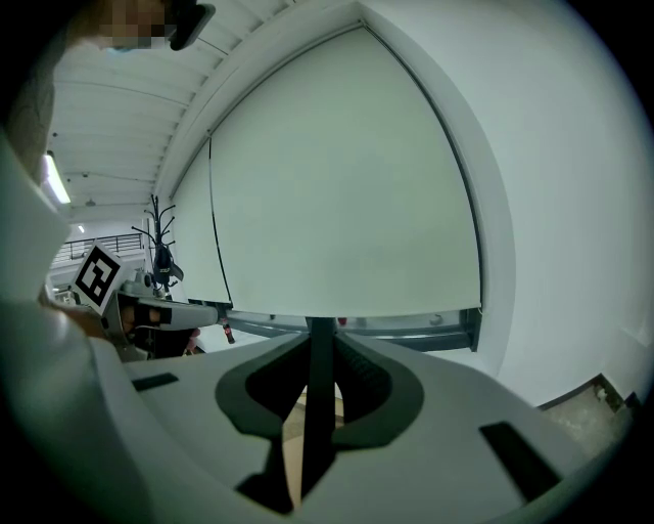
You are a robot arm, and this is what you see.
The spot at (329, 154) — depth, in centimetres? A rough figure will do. Estimated at 68 cm.
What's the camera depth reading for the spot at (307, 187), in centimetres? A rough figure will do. I'd estimate 76 cm.
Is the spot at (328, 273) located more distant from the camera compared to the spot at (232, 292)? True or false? false
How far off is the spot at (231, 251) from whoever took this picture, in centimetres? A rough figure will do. I'd say 115 cm.
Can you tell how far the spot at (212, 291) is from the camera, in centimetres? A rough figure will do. 146 cm from the camera.
